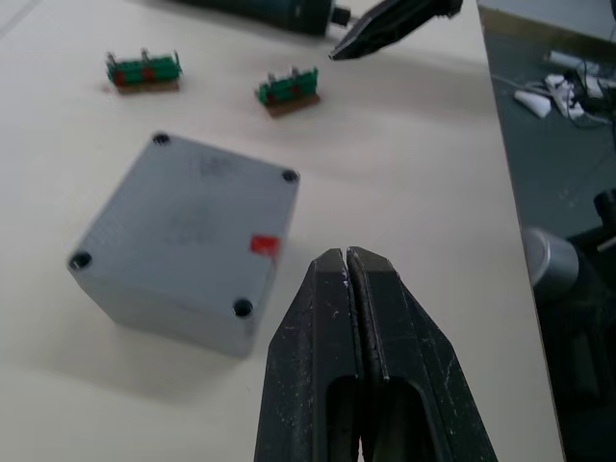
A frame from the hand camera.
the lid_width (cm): 7.0
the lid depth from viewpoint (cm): 15.0
